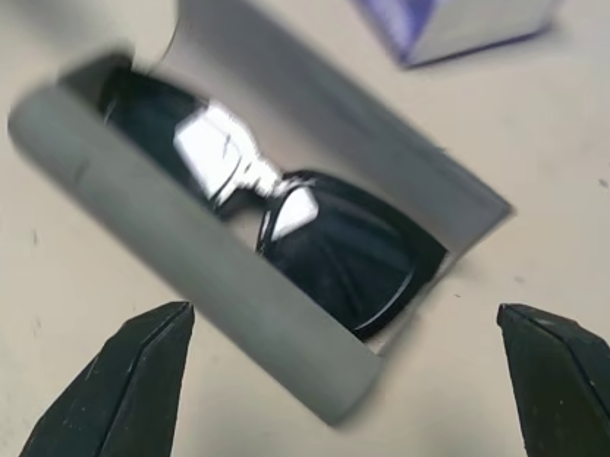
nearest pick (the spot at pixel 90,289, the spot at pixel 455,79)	The spot at pixel 90,289
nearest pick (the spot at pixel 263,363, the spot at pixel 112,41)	The spot at pixel 263,363
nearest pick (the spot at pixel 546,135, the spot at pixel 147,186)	The spot at pixel 147,186
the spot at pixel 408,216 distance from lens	23.9 cm
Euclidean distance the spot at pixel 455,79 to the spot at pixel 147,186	18.2 cm
